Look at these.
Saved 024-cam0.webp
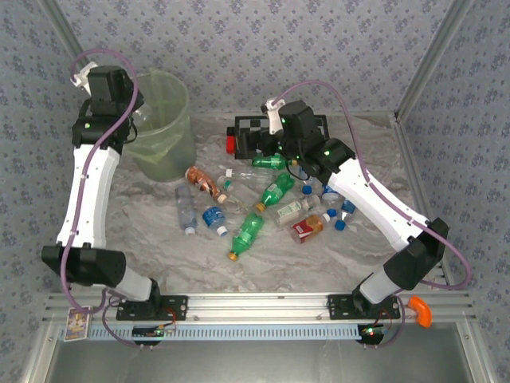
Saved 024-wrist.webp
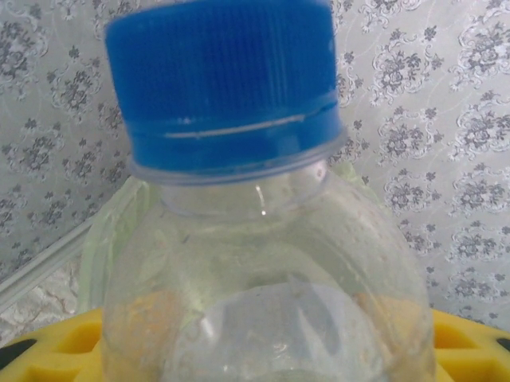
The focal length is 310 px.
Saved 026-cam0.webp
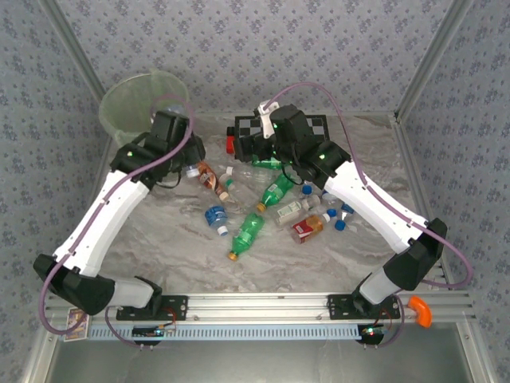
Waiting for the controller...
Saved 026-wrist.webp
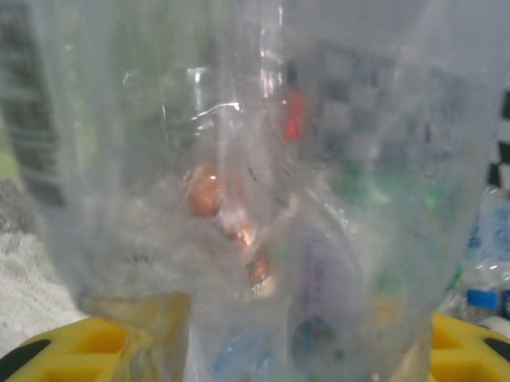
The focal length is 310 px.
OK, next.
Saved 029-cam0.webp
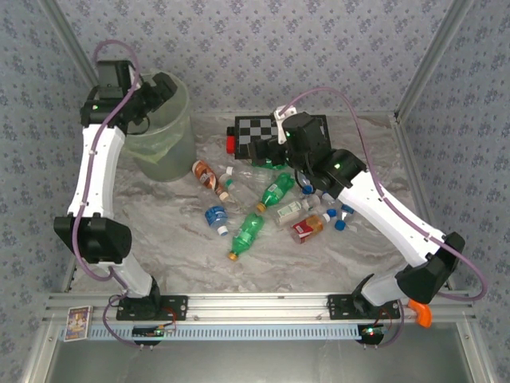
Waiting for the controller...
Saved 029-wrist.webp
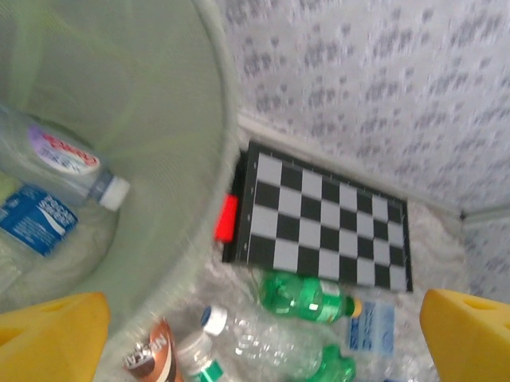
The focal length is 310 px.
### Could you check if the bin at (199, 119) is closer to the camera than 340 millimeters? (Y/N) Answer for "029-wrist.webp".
Y

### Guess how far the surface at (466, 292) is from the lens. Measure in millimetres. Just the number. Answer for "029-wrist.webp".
708

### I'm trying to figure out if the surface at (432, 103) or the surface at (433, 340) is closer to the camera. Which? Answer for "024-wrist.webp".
surface at (433, 340)

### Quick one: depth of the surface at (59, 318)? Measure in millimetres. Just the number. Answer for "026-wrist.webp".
320

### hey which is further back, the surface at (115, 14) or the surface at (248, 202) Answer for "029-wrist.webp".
surface at (248, 202)

